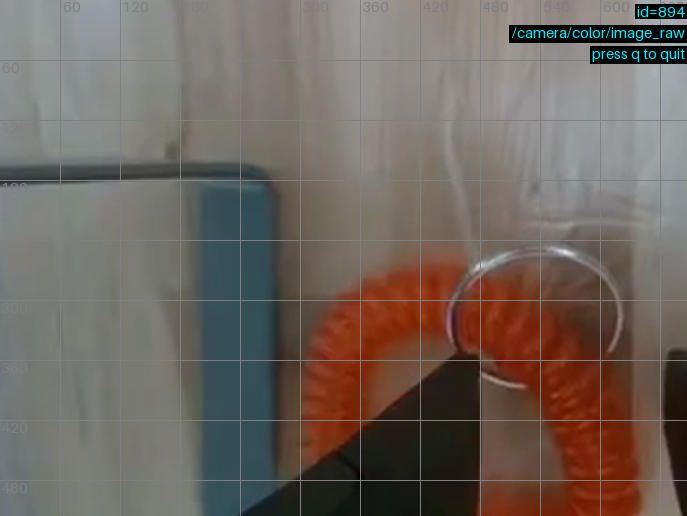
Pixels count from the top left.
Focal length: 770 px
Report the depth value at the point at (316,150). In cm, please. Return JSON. {"answer_cm": 12.7}
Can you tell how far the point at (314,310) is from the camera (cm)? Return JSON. {"answer_cm": 13.1}
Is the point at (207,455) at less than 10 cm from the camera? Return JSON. {"answer": false}
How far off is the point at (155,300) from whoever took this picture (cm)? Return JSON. {"answer_cm": 14.8}
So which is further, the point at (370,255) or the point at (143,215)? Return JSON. {"answer": "point at (143,215)"}
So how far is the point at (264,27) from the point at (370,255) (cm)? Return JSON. {"answer_cm": 4.0}
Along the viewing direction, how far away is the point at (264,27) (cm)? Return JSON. {"answer_cm": 12.9}
